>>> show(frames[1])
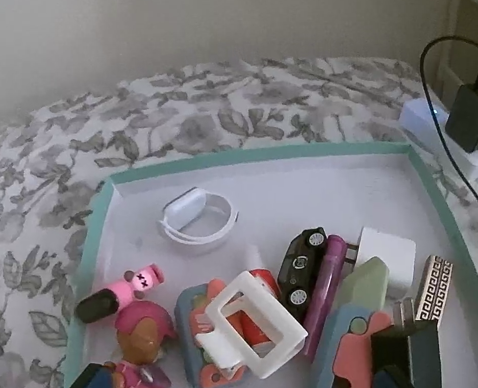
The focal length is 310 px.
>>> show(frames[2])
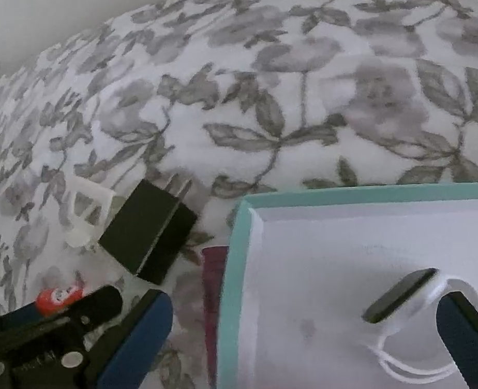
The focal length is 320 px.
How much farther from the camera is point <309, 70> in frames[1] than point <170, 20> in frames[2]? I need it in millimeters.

119 millimeters

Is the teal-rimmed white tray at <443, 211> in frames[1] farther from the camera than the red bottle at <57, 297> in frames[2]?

Yes

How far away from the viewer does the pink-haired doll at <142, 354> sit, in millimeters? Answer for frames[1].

~164 millimeters

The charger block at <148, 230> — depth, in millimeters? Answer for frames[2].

~178 millimeters

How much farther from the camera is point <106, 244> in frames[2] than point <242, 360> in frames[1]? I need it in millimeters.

41 millimeters

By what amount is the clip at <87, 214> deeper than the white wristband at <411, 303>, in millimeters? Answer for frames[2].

~104 millimeters

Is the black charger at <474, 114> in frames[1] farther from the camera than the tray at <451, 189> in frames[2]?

Yes

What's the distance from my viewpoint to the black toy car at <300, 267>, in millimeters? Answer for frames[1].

~191 millimeters

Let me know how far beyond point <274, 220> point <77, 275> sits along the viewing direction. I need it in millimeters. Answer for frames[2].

~42 millimeters

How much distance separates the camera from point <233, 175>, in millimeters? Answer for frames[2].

~203 millimeters

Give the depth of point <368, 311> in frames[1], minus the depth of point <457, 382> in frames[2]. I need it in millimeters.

57 millimeters

